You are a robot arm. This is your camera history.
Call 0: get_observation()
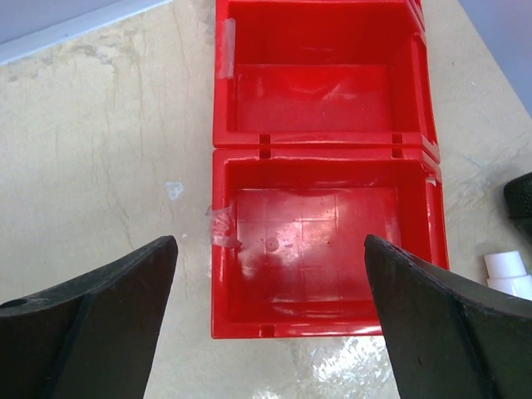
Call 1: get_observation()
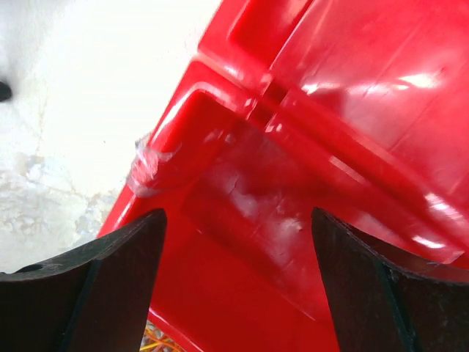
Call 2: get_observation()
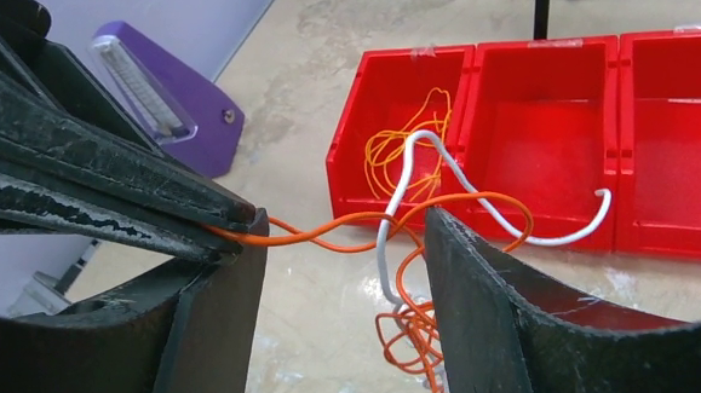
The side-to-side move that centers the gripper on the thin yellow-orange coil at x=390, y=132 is 4.6 cm to the right.
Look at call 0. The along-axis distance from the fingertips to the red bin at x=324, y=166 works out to 8.5 cm.
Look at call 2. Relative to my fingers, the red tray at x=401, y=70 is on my right.
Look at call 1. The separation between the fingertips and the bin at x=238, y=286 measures 6.8 cm.
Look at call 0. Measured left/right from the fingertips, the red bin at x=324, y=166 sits 3.7 cm to the right.
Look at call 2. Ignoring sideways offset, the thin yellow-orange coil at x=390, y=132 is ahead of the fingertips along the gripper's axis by 26.4 cm.
